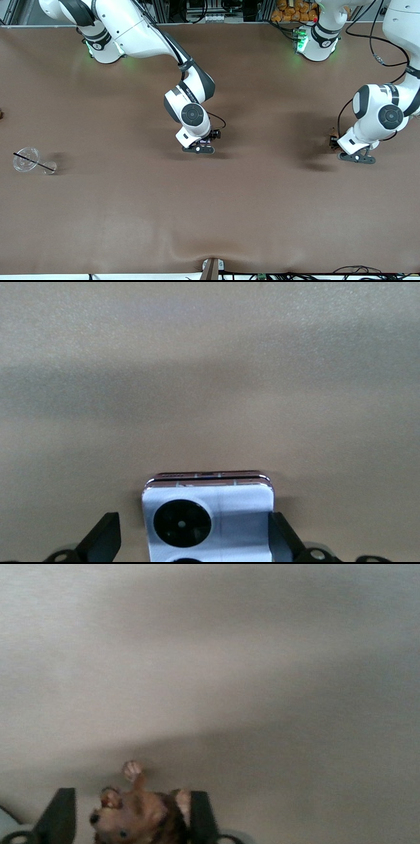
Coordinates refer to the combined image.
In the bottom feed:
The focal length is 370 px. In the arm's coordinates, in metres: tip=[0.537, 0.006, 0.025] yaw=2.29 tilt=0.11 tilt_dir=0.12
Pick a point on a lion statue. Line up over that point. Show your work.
Lion statue: at (137, 835)
Where the gripper would land: (131, 825)
Gap right in the picture: about 0.007 m
Gap up in the picture: about 0.015 m, ignoring height (the point only appears below the landing spot because of the viewpoint)
Picture right, in the arm's axes = (cos(yaw), sin(yaw)) = (cos(2.29), sin(2.29)) = (-0.659, 0.752)
Picture up, in the arm's axes = (-sin(yaw), cos(yaw)) = (-0.752, -0.659)
Move = gap right * picture right + gap up * picture up = 0.007 * (-0.659, 0.752) + 0.015 * (-0.752, -0.659) = (-0.016, -0.005) m
Target = tip + move = (0.537, 0.006) + (-0.016, -0.005) = (0.521, 0.001) m
Length of the move = sqrt((-0.016)^2 + (-0.005)^2) = 0.017 m
Lined up to begin with (within 0.02 m)? 0.017 < 0.02, so yes
